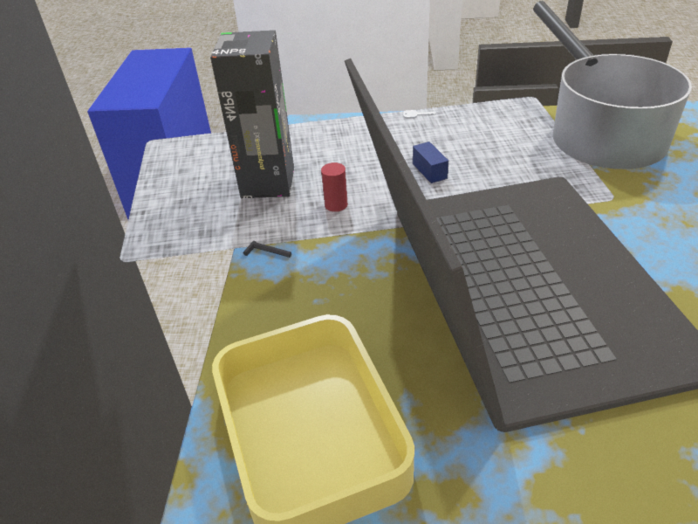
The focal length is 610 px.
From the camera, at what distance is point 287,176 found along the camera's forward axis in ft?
2.732

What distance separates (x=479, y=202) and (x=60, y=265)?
671mm

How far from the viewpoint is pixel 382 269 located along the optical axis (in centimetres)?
73.0

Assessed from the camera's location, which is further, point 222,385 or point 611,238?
point 611,238

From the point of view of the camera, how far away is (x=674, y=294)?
0.672 m

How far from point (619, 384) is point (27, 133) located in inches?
33.81

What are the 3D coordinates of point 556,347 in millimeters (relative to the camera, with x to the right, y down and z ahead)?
(208, 85, 610)

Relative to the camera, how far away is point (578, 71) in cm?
92.0

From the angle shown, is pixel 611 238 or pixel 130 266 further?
pixel 130 266

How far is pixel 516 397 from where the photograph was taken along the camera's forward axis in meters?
0.569

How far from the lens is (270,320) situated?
2.220ft

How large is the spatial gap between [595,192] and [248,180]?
1.544ft

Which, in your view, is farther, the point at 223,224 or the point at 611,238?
the point at 223,224

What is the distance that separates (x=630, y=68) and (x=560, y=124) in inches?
5.96

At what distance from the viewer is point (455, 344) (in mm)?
637

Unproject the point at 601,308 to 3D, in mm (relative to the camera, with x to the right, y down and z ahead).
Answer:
(268, 50, 646)

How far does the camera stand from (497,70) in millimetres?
2516
